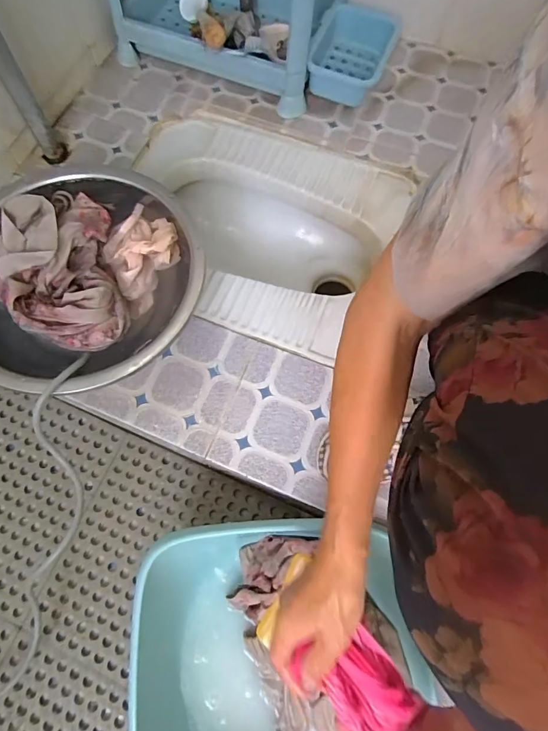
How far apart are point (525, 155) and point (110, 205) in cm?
53.5

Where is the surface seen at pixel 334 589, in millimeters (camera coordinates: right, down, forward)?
(48, 184, 344)

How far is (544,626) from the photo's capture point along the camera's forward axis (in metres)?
0.12

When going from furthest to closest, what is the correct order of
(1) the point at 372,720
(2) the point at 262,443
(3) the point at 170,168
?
(3) the point at 170,168
(2) the point at 262,443
(1) the point at 372,720

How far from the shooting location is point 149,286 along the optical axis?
0.54 metres

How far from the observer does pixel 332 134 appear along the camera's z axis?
0.73 m

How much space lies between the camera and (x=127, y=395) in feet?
1.79

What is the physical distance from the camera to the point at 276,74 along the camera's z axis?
69.3 centimetres

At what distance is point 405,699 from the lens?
350 millimetres

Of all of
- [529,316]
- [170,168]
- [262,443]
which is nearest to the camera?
[529,316]

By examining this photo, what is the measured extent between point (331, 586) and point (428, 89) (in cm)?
83.1

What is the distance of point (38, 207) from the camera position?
0.52 meters

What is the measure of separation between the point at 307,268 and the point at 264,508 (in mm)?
441

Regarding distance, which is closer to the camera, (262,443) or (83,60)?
(262,443)

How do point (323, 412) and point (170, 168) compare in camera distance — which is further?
point (170, 168)

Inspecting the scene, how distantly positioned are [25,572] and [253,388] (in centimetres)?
41.6

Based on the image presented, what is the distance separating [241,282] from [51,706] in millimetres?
622

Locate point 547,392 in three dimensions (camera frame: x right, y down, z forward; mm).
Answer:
(109, 11, 173)

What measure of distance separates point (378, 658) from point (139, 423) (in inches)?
14.48

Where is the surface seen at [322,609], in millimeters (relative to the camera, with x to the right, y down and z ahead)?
(39, 203, 345)

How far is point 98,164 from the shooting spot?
2.312 feet

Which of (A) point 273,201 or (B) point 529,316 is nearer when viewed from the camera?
(B) point 529,316

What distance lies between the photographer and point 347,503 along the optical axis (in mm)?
353
